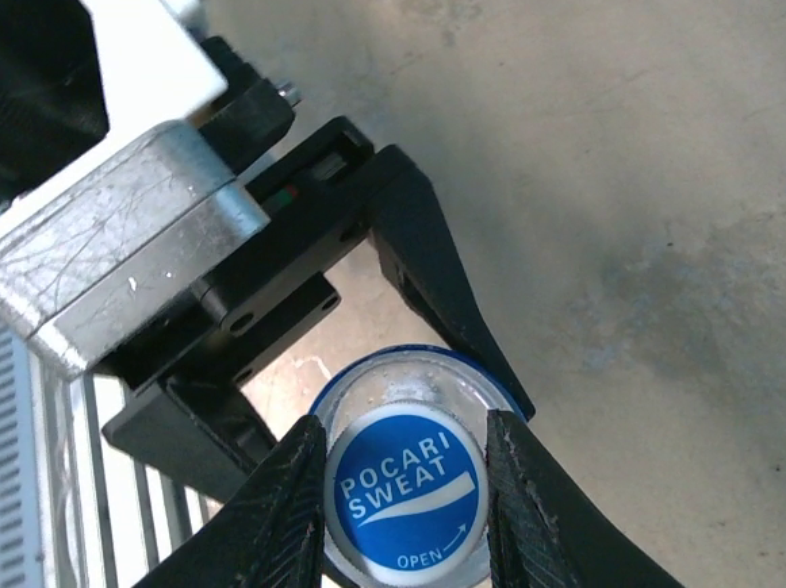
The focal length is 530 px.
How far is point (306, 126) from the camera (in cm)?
41.0
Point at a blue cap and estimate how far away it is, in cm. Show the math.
Location: (405, 476)
Endpoints: (325, 494), (486, 494)
Apparent span = 486 − 325 = 161 px
Real span ≈ 2.7 cm
Depth = focal length × real span ÷ apparent span = 530 × 2.7 ÷ 161 = 8.9 cm
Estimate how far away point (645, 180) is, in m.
0.34
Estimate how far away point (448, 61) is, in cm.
40.2
